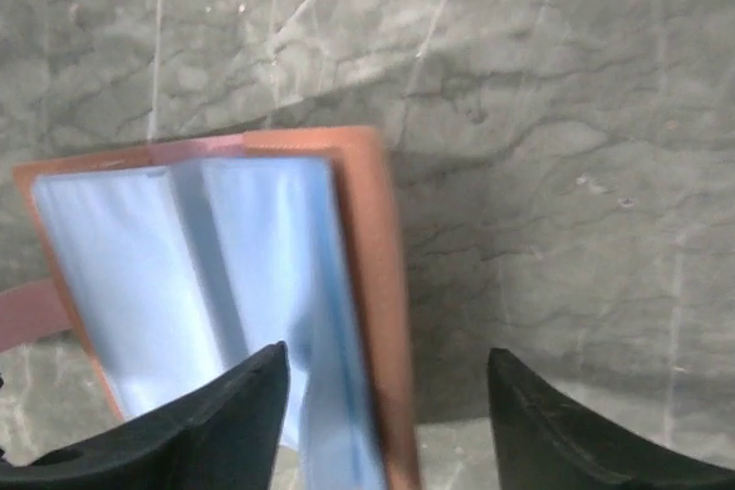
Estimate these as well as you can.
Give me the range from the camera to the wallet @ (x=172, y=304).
Roughly 6.8 inches

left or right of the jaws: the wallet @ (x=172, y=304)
Left

